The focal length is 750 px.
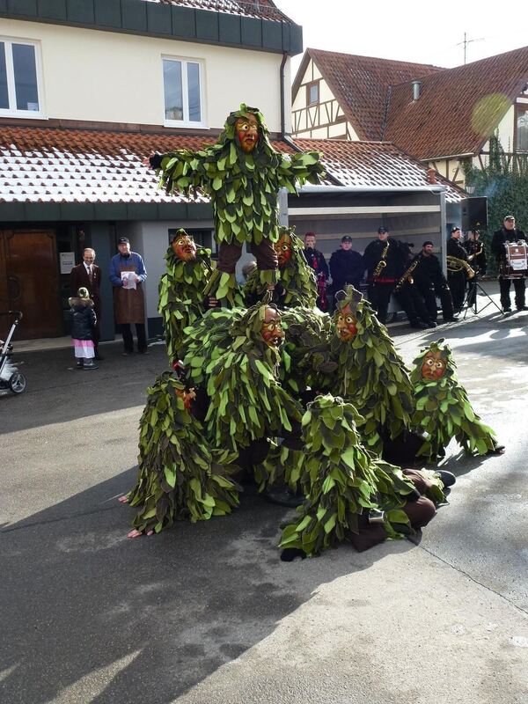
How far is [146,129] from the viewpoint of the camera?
16.4 m

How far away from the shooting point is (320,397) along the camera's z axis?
16.5ft

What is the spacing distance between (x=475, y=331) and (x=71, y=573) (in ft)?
35.8

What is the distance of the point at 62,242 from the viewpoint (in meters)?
15.2

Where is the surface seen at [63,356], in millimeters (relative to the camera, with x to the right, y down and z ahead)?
(-3523, 85, 13203)

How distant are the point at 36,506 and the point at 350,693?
352cm

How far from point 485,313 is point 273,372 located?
39.4 ft

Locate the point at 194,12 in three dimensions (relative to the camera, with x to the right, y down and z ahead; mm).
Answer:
(-1509, -7411, 16391)

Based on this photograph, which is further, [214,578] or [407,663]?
[214,578]

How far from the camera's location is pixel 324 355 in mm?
5953

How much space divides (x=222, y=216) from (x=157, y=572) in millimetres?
2926

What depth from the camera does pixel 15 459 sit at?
24.4 ft

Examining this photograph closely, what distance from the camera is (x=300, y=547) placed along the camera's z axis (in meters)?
4.80

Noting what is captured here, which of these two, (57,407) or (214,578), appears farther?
(57,407)

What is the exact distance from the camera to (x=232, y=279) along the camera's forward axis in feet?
20.9

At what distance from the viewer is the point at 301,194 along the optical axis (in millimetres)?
15133

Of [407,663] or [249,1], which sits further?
[249,1]

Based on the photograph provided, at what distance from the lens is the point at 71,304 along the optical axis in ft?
38.8

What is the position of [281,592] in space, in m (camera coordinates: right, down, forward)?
(0.10, 1.39, 4.33)

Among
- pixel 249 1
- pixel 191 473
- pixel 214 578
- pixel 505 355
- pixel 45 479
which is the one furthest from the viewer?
pixel 249 1

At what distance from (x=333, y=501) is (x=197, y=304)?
8.33ft

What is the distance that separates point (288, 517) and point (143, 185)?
10.3 m

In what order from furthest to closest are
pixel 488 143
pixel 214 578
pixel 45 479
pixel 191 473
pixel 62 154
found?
pixel 488 143 → pixel 62 154 → pixel 45 479 → pixel 191 473 → pixel 214 578
